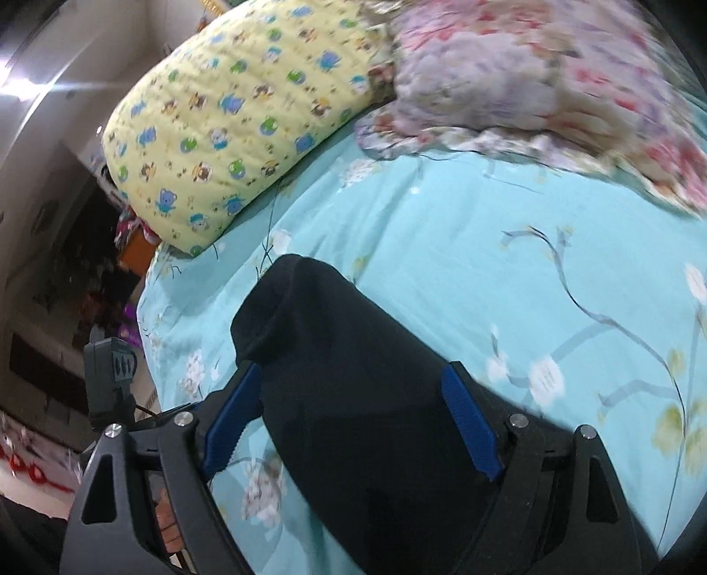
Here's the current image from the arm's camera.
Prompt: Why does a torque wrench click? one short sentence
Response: It clicks to signal that the set torque has been reached, so you don't overtighten the fastener.

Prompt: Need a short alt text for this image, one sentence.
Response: A gripper with two fingers reaches over dark fabric lying on a floral bed sheet, with patterned pillows behind.

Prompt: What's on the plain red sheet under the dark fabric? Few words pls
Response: The sheet is light blue with a floral print, and pillows are on it.

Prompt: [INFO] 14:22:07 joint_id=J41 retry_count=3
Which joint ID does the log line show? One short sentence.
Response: The log line shows joint ID J41.

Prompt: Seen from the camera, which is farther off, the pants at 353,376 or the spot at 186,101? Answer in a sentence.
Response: Between the pants at 353,376 and the spot at 186,101, the object deeper in the scene is the spot at 186,101.

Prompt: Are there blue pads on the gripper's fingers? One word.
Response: Yes

